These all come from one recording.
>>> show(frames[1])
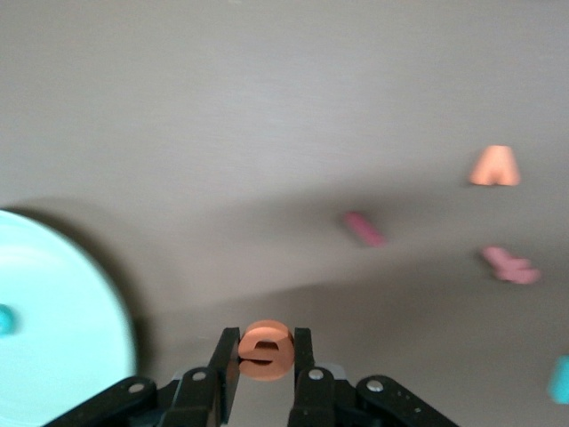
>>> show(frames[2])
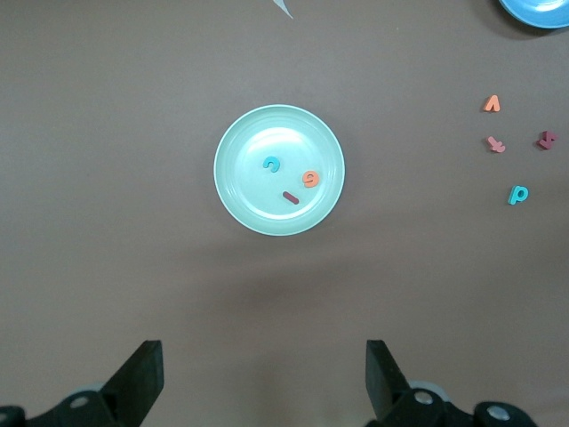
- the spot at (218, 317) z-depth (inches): 23.1
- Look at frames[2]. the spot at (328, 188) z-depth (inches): 21.2
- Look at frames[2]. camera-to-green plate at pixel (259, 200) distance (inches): 21.5
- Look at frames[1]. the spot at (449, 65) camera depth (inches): 8.1
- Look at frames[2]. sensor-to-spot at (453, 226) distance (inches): 22.5
